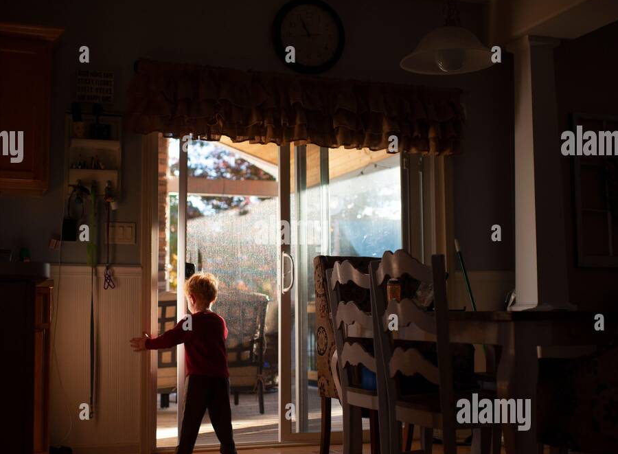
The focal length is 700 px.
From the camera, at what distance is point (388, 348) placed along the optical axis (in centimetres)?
255

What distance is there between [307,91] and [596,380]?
9.20 ft

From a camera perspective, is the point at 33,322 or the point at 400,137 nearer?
the point at 33,322

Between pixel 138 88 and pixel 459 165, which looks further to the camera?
pixel 459 165

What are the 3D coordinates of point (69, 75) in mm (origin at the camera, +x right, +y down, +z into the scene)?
(-1361, -861, 3972)

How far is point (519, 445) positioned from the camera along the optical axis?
207cm

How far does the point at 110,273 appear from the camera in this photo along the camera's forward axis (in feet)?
12.7

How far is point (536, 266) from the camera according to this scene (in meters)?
4.45

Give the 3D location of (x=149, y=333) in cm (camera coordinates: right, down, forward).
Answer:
(-91, 61, 392)

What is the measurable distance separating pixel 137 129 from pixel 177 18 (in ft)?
2.59

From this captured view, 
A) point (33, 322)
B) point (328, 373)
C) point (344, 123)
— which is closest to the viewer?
point (33, 322)

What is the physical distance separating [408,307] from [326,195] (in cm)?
222

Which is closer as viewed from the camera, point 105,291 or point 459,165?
point 105,291

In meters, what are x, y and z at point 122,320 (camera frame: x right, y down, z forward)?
(-1.06, 0.53, 3.89)

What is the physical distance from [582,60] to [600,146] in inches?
25.0

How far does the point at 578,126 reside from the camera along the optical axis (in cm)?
496

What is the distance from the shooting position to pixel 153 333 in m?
3.92

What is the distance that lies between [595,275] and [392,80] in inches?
78.8

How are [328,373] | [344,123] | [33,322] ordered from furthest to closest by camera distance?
[344,123], [328,373], [33,322]

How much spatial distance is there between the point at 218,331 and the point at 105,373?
0.68 metres

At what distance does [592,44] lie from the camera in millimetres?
5181

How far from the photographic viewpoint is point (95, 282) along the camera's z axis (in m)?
3.86

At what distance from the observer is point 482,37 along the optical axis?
4.92m
